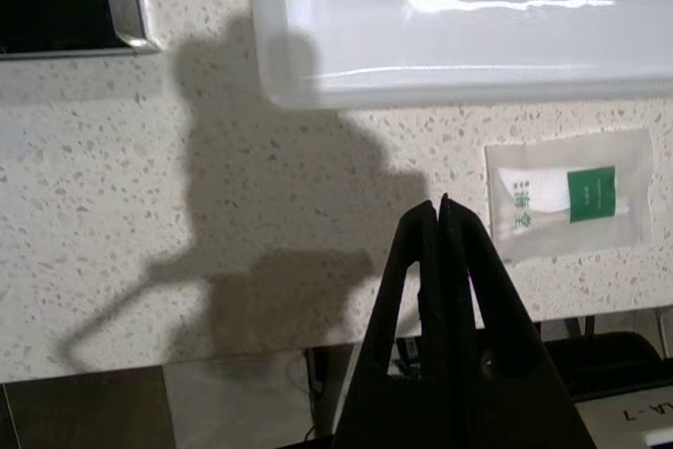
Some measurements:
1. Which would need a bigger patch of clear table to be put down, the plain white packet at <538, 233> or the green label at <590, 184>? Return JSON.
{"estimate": "the plain white packet"}
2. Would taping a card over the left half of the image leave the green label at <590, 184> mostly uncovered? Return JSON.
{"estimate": "yes"}
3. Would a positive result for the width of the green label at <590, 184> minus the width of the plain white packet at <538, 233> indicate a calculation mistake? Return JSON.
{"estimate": "yes"}
